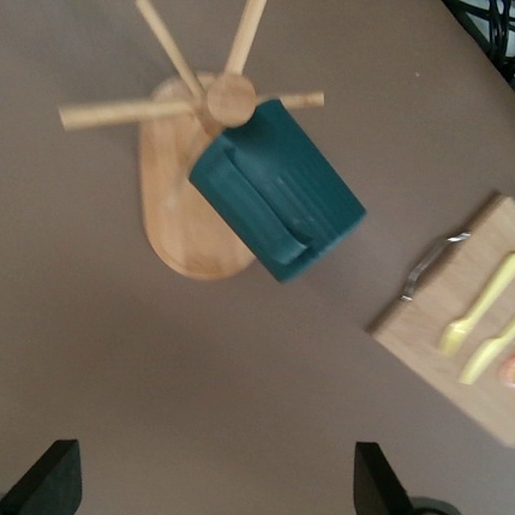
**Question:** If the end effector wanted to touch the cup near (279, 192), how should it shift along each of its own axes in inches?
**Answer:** right 1.2 inches; up 4.4 inches; forward 4.7 inches

